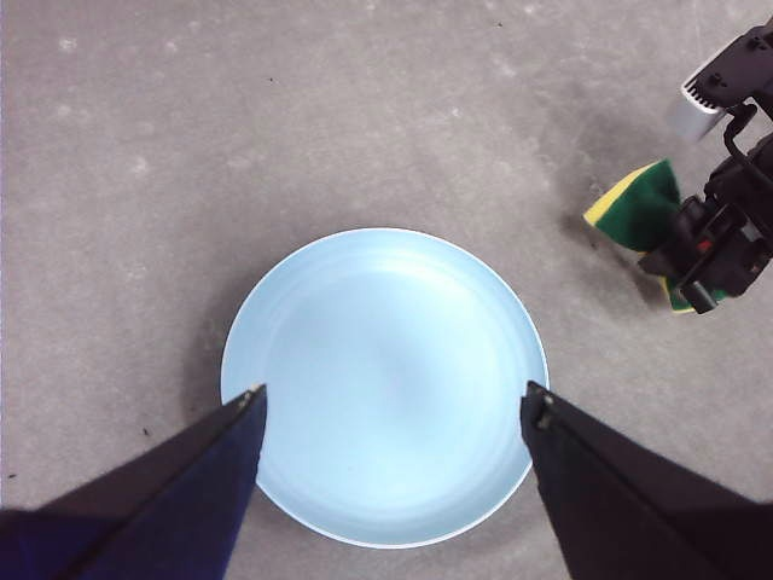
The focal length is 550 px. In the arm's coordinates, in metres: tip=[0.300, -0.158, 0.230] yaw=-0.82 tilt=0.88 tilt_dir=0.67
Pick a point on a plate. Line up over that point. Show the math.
Plate: pixel (395, 353)
Spot straight below the gripper: (360, 516)
Offset right in the picture: about 0.021 m
Offset up in the picture: about 0.103 m
Picture right, in the arm's axes = (cos(yaw), sin(yaw)) = (cos(-0.82), sin(-0.82)) = (0.682, -0.731)
Picture up, in the arm's axes = (-sin(yaw), cos(yaw)) = (0.731, 0.682)
Move = offset right * picture right + offset up * picture up = 0.021 * (0.682, -0.731) + 0.103 * (0.731, 0.682) = (0.090, 0.055) m
New position = tip + move = (0.300, -0.158) + (0.090, 0.055) = (0.390, -0.103) m
Length of the move = sqrt(0.090^2 + 0.055^2) = 0.105 m
Lined up already (within 0.02 m)? 0.105 >= 0.02, so no
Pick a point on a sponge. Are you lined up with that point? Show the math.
Sponge: pixel (634, 212)
Spot straight below the gripper: (360, 516)
Offset right in the picture: about 0.182 m
Offset up in the picture: about 0.194 m
Picture right, in the arm's axes = (cos(yaw), sin(yaw)) = (cos(-0.82), sin(-0.82)) = (0.682, -0.731)
Picture up, in the arm's axes = (-sin(yaw), cos(yaw)) = (0.731, 0.682)
Move = offset right * picture right + offset up * picture up = 0.182 * (0.682, -0.731) + 0.194 * (0.731, 0.682) = (0.266, -0.001) m
New position = tip + move = (0.300, -0.158) + (0.266, -0.001) = (0.566, -0.159) m
Length of the move = sqrt(0.266^2 + (-0.001)^2) = 0.266 m
Lined up (within 0.02 m)? 0.266 >= 0.02, so no
